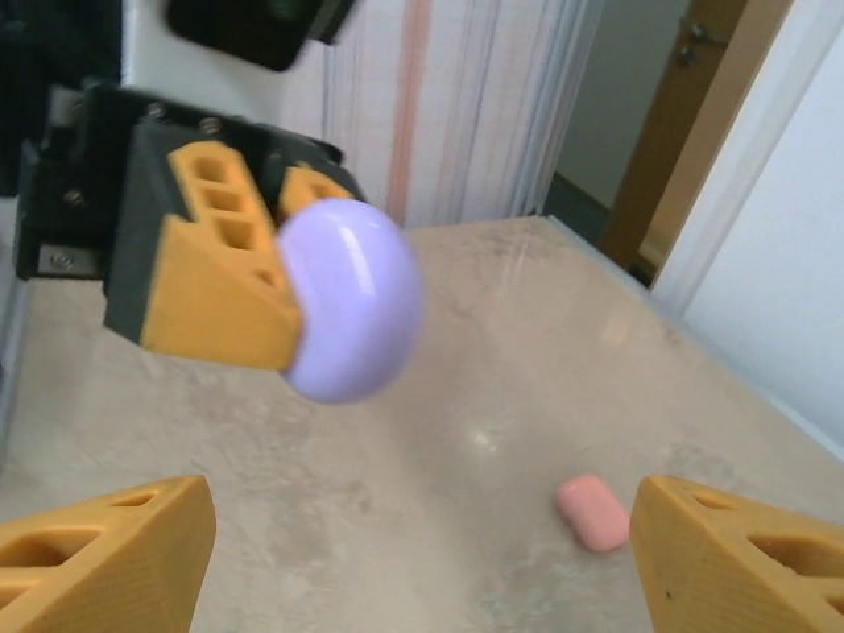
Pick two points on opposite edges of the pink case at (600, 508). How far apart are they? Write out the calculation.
True size ~ 4.6 cm
Opposite edges: (572, 529), (616, 497)
Size in pixels = sqrt((616 - 572)**2 + (529 - 497)**2) = 54 px
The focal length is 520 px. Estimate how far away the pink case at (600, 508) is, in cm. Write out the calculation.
Depth = focal length * true size / size in pixels = 520 * 4.6 / 54 = 44.3 cm
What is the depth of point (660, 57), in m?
2.45
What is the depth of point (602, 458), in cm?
47.6
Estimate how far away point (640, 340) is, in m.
0.63
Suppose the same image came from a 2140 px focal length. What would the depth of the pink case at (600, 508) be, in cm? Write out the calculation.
Depth = focal length * true size / size in pixels = 2140 * 4.6 / 54 = 182.3 cm
